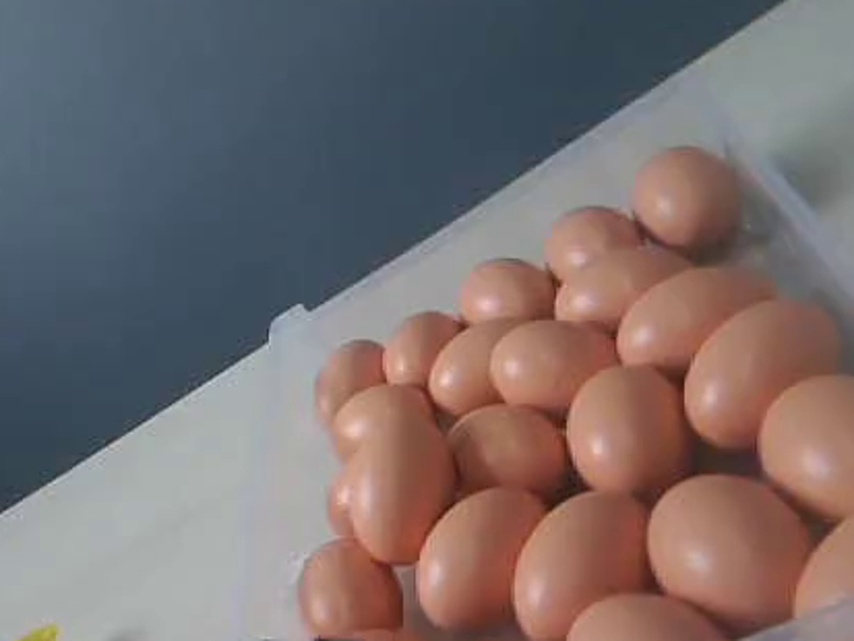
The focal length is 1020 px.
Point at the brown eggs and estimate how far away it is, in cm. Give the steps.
Pixel: (631, 426)
Opposite edges: (567, 433), (689, 433)
Apparent size = 689 - 567 = 122 px
True size ≈ 4.1 cm
Depth = focal length × true size / apparent size = 1020 × 4.1 / 122 = 34.3 cm
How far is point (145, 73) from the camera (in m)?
0.857
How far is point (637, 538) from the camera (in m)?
0.322
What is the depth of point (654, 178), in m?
0.439
